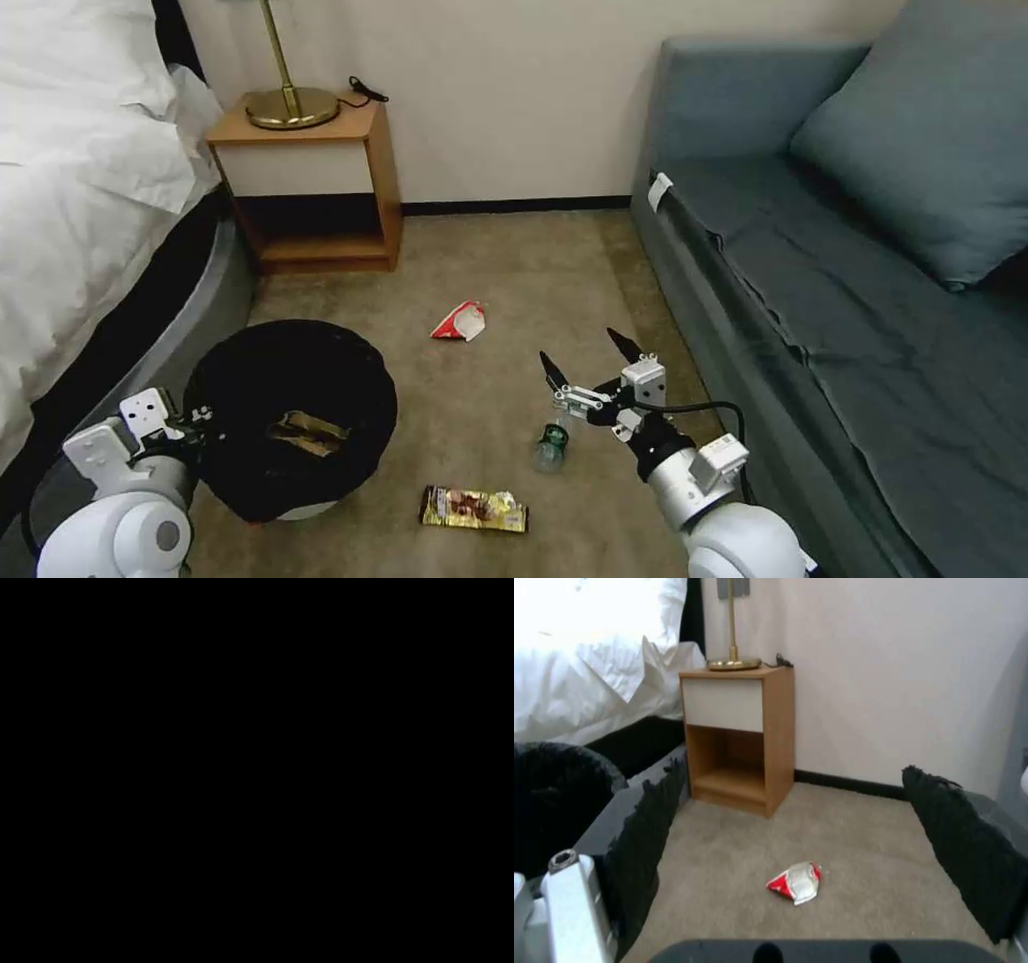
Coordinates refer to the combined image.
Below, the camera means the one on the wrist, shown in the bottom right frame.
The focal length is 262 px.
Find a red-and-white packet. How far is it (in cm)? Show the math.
Location: (796, 882)
Edges: (782, 896), (820, 870)
Size in the image = sqrt((820 - 782)^2 + (896 - 870)^2) = 46 px
True size ≈ 13.3 cm
Depth = focal length * true size / size in the image = 262 * 13.3 / 46 = 75.8 cm
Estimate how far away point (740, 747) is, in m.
1.358
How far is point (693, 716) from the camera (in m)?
1.084
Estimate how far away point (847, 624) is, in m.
1.082
